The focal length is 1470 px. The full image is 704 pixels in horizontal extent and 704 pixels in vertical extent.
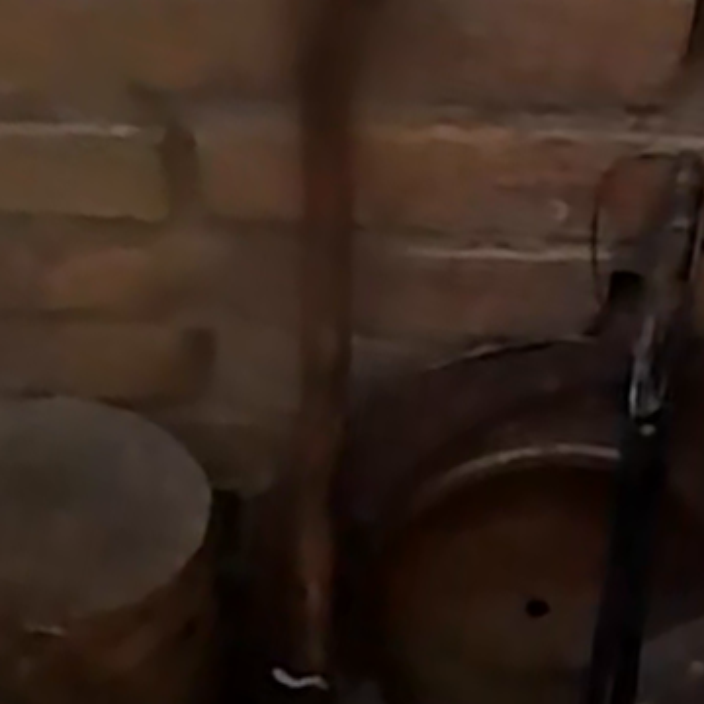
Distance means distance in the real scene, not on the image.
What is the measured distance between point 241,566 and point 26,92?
30.1 cm

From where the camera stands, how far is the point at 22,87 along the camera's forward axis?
1.964 ft

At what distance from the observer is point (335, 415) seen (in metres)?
0.608

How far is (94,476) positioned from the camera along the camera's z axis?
66.5cm

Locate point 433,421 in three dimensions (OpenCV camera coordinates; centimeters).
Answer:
(3.5, 3.1, 65.9)

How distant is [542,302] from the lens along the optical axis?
65.1cm

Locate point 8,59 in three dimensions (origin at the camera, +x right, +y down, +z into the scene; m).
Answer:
(-0.137, -0.117, 0.590)

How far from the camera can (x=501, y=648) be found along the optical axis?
0.757m

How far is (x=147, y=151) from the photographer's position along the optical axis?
0.616 meters

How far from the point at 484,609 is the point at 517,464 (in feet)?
0.328

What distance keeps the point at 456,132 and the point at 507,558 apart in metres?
0.225

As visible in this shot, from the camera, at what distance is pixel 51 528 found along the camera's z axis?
0.635 meters

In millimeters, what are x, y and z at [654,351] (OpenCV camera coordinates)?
(118, 1, 607)

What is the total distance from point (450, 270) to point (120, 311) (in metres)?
0.154

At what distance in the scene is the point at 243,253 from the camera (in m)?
0.649

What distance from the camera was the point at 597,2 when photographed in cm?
55.7

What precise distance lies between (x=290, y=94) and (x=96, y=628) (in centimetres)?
23.5

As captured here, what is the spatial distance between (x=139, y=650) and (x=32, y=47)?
0.257 m
